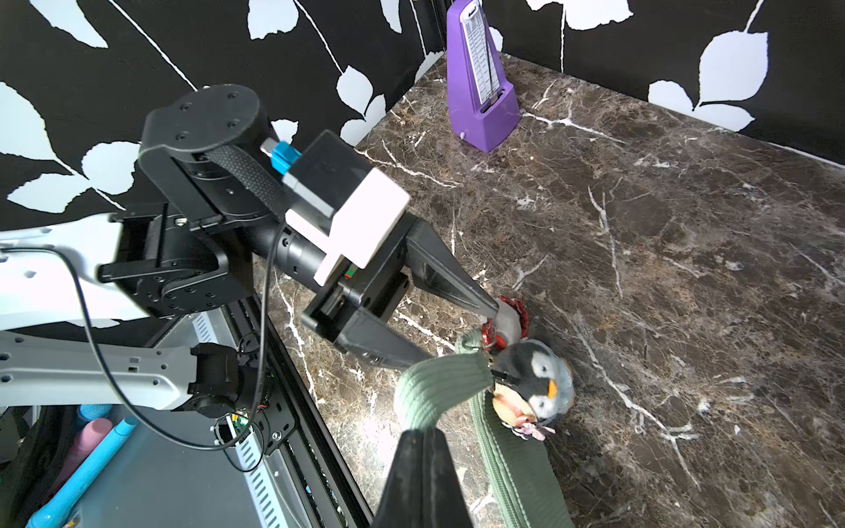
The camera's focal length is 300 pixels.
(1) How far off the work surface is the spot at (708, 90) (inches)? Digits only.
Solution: 1.4
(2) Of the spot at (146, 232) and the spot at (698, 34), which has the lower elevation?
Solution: spot at (698, 34)
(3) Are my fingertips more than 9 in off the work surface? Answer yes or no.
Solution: yes
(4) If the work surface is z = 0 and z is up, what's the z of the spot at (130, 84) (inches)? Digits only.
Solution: 11.5
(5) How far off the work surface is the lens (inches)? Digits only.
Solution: 17.1
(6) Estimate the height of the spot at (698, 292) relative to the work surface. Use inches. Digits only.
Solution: 0.0
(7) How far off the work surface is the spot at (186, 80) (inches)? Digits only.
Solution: 10.0
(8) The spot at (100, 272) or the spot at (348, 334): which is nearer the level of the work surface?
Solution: spot at (348, 334)
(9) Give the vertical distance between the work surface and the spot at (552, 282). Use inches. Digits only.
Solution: 0.0
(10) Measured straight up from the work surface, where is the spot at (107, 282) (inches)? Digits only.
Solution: 13.3
